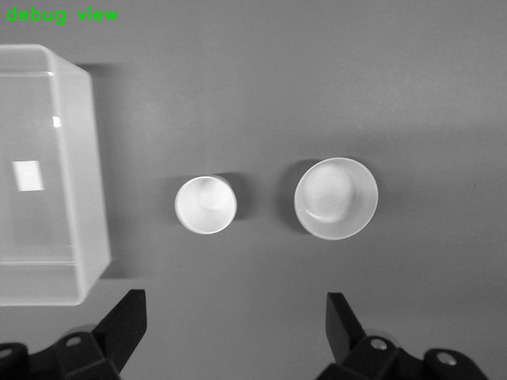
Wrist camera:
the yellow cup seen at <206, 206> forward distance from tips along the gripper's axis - 0.312 meters.
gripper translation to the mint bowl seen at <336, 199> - Right: 0.136 meters, up: 0.025 meters, forward: 0.321 meters.
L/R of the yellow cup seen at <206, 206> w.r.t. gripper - Left.
